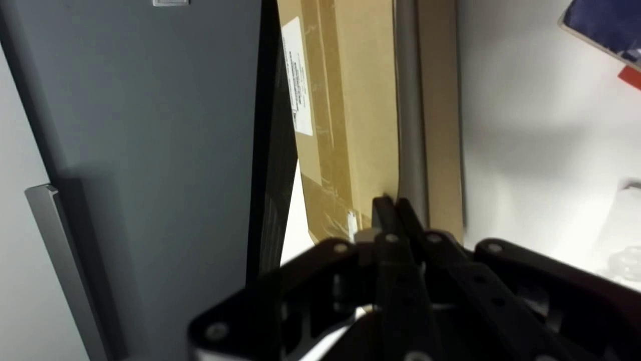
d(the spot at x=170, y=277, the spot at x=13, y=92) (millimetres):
1071
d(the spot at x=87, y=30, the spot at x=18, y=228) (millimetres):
696
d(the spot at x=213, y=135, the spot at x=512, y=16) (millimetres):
1486
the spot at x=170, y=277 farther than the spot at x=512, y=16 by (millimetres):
1616
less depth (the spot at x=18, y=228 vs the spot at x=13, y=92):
spot at x=13, y=92
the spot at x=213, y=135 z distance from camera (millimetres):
1573
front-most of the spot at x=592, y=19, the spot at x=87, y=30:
spot at x=592, y=19
